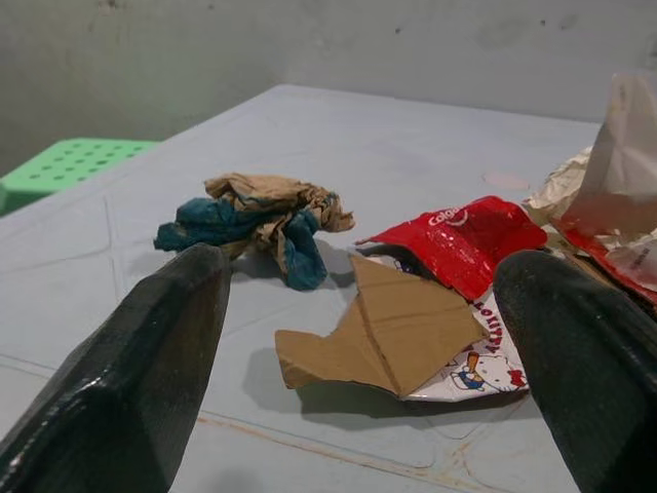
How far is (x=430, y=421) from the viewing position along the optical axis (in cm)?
18.4

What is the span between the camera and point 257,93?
88.6cm

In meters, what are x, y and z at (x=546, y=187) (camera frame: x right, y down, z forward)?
(0.158, -0.038, 0.297)

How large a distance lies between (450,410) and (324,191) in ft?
0.470

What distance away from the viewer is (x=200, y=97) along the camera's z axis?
0.896 metres

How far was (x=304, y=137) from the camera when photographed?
21.21 inches

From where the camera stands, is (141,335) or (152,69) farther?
(152,69)

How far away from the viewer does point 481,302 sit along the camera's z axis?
0.816 feet

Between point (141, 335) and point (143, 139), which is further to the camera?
point (143, 139)

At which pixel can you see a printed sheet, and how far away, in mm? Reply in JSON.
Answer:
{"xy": [467, 375], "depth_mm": 195}

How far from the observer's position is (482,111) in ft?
2.751

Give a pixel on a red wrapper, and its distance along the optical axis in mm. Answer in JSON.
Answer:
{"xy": [461, 240], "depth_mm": 279}

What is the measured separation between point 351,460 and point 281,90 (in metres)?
0.785

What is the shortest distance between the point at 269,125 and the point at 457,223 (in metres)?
0.371

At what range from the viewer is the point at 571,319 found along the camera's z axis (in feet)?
0.237

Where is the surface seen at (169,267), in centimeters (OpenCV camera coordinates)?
(-3.0, 0.5, 8.1)

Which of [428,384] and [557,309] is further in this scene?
[428,384]

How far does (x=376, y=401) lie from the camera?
0.625 ft

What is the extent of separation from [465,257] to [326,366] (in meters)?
0.132
